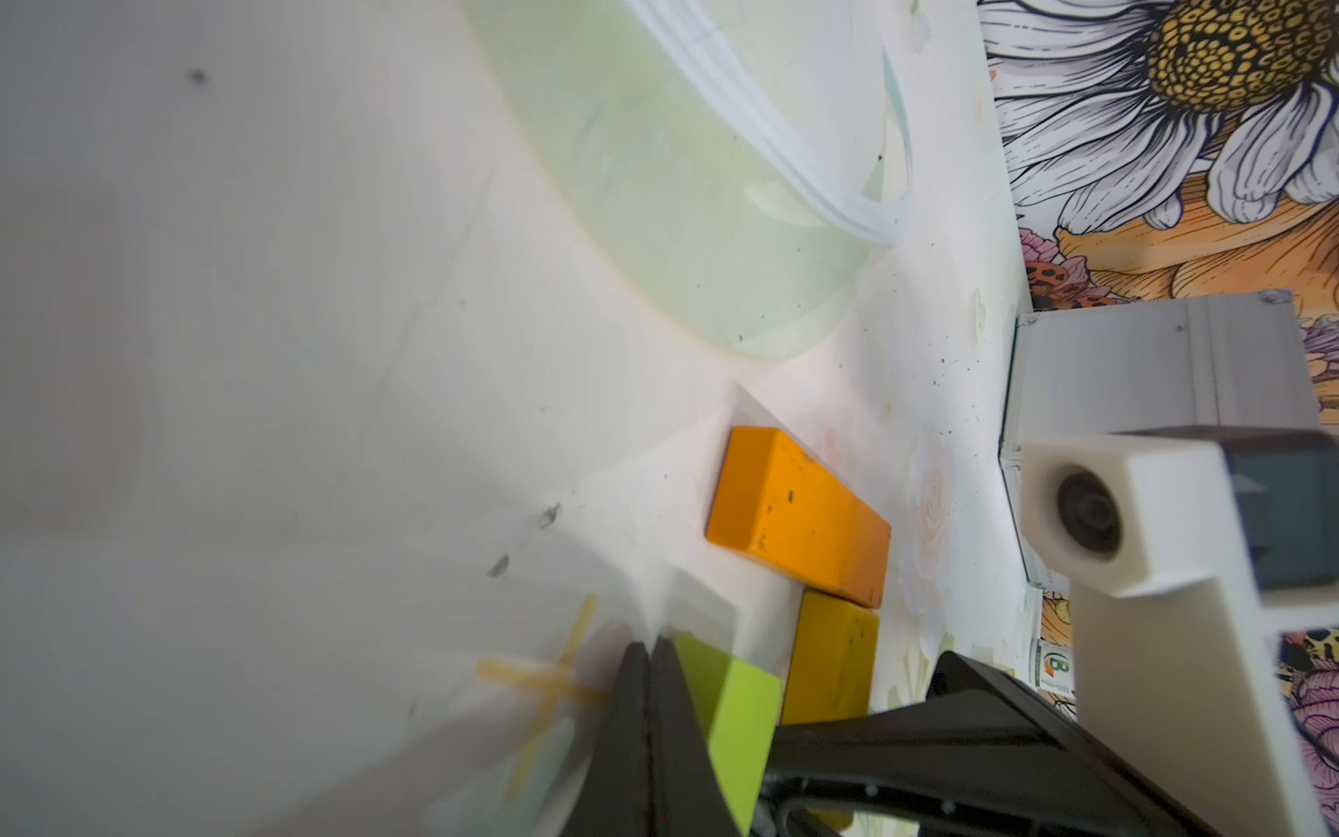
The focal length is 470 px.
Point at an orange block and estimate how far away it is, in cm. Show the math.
Location: (788, 515)
Endpoints: (781, 572), (827, 470)
Size in the image = √((827 - 781)² + (572 - 470)²) = 112 px
Physical size ≈ 2.9 cm
Depth = focal length · physical size / size in the image = 470 · 2.9 / 112 = 12.2 cm
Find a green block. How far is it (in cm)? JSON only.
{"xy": [736, 692], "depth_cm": 9.9}
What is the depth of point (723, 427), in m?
0.12
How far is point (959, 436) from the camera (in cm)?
29.4
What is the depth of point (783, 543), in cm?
11.3
